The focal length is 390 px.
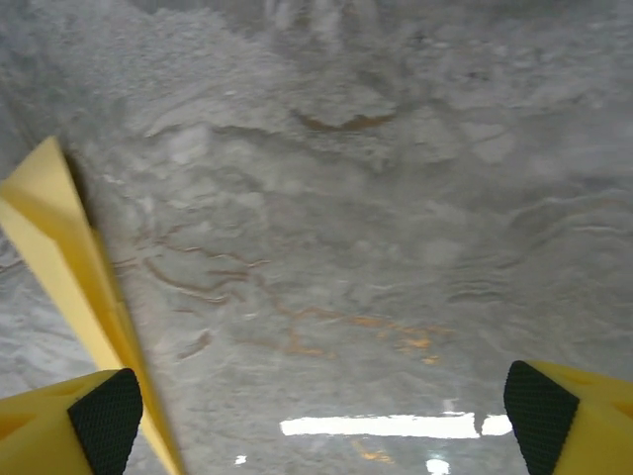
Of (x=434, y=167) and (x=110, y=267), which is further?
(x=110, y=267)

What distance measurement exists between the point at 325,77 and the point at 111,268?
14.6 cm

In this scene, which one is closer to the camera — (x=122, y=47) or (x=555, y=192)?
(x=555, y=192)

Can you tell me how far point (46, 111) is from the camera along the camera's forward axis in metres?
0.22

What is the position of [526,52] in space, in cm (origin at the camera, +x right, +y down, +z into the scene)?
(6.4, -5.6, 11.7)

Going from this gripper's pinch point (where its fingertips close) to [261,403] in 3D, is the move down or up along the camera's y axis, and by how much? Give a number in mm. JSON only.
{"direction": "down", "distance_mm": 35}

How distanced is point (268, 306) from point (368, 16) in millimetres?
117

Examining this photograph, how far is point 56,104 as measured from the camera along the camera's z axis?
214 millimetres

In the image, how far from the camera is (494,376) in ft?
0.41

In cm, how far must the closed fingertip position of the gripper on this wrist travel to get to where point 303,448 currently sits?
8.2

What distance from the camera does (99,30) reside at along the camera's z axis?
0.20 metres

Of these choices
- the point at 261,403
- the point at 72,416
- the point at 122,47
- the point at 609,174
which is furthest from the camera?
the point at 122,47

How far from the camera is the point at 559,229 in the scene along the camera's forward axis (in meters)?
0.12

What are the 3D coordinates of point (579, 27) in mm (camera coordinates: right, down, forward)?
(76, -61, 111)

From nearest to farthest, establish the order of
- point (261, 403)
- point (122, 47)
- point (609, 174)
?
point (609, 174)
point (261, 403)
point (122, 47)

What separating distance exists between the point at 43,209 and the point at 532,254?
235mm

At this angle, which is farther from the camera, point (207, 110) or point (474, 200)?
point (207, 110)

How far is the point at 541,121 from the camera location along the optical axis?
116 millimetres

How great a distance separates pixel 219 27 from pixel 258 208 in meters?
0.08

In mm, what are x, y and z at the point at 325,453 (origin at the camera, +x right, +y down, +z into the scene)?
(3, 86, 153)

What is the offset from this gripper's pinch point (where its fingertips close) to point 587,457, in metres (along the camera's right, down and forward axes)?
(0.046, 0.003, -0.026)

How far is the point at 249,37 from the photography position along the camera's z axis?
6.22 inches

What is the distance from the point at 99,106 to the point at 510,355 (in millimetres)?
219

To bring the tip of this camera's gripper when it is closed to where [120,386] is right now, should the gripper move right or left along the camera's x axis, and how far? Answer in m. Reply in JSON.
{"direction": "left", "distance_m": 0.045}

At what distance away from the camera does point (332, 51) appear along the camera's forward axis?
0.469ft

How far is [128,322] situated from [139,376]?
28mm

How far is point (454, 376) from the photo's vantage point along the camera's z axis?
0.13m
